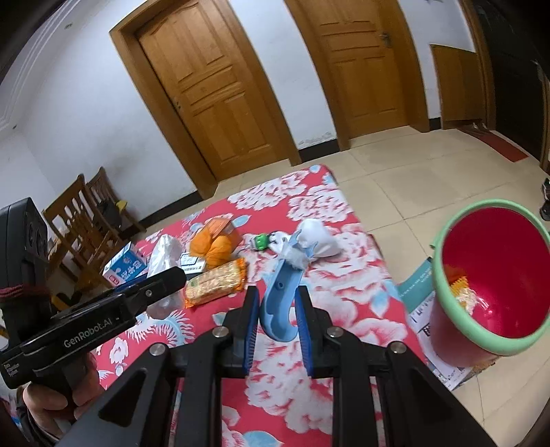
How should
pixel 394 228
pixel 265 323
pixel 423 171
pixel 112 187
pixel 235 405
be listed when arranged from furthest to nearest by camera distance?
pixel 112 187
pixel 423 171
pixel 394 228
pixel 235 405
pixel 265 323

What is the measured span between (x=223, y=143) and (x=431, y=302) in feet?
6.486

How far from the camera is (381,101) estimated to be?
1.486m

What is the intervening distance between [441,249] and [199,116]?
2023mm

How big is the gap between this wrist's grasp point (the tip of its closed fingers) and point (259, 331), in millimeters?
115

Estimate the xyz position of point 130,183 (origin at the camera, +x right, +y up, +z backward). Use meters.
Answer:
(-1.494, 0.576, -1.739)

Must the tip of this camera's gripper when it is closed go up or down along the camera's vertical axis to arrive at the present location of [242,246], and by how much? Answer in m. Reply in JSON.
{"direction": "up", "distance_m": 0.025}

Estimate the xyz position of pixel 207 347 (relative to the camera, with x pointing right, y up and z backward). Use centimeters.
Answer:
(-2.5, -4.0, -6.9)

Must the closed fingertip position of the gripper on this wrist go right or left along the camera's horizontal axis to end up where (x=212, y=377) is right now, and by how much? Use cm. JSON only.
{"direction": "left", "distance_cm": 2.1}

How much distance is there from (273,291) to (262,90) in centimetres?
163.7

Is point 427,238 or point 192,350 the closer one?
point 192,350

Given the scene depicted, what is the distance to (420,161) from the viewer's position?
117.2 centimetres

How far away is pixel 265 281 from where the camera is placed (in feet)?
0.887

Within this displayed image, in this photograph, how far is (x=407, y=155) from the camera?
4.196 ft

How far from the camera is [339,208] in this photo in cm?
31.4

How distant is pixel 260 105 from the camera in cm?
151.8

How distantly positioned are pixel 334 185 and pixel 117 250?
1402mm

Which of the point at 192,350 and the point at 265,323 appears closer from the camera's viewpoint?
the point at 192,350

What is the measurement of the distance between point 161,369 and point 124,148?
218.2 cm

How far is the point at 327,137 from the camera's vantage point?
157.4cm

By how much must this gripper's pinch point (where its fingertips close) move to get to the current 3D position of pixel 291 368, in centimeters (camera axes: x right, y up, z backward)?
(1.4, -9.0, -4.9)

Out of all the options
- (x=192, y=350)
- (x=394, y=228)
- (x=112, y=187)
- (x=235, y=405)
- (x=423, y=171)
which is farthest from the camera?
(x=112, y=187)

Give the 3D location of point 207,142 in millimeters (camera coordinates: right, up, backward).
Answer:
(-652, 924, -1806)

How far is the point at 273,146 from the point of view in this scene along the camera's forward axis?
1.802m

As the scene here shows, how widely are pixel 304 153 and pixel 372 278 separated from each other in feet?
5.404

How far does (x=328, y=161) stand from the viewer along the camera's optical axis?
5.218 feet

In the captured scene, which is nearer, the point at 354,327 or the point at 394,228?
the point at 354,327
